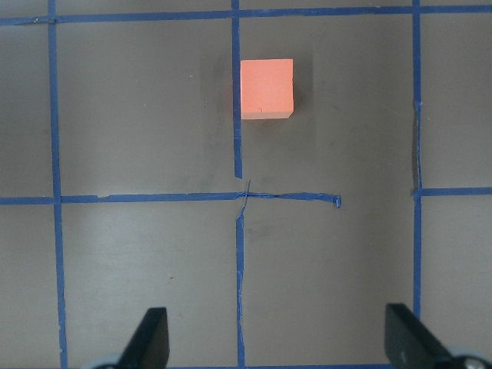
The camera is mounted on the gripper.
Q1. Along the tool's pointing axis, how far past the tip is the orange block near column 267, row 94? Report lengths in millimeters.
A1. About 270 millimeters along the axis.

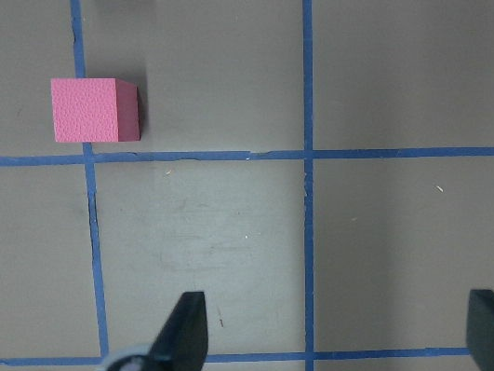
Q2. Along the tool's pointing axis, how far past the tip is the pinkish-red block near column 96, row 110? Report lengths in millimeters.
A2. About 262 millimeters along the axis.

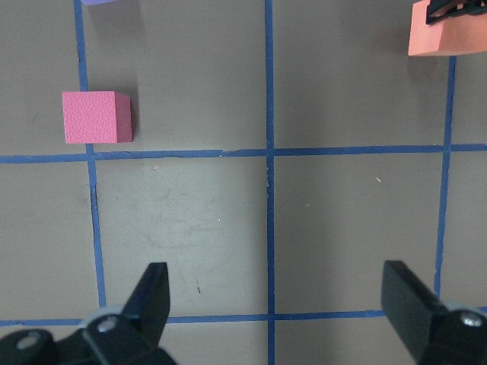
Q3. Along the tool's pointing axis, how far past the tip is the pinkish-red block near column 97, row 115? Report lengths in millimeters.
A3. About 263 millimeters along the axis.

